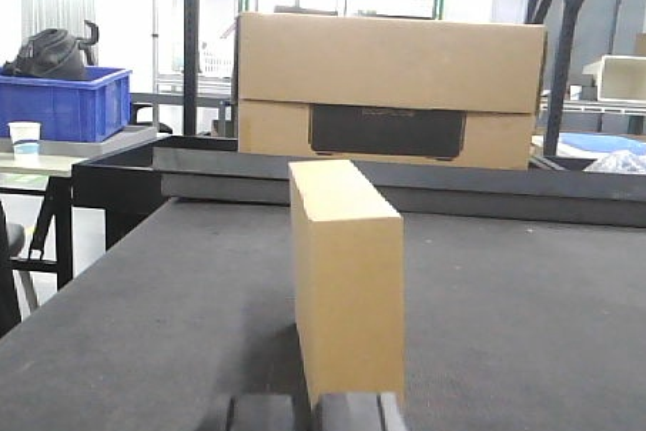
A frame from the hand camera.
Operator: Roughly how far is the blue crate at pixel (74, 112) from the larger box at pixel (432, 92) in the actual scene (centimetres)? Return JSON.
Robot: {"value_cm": 99.7}
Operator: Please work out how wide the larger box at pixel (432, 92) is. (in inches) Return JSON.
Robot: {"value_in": 8.0}
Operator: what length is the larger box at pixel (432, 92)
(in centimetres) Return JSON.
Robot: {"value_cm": 44.0}
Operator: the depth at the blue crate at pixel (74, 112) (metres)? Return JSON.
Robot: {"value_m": 1.707}
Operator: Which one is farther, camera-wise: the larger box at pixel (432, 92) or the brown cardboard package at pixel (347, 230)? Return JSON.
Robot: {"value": "larger box"}
